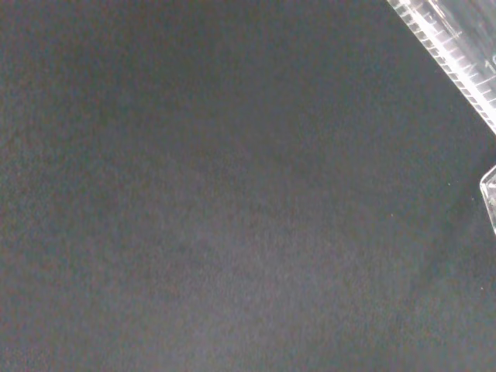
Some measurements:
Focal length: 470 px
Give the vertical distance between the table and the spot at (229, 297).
~0.0 in
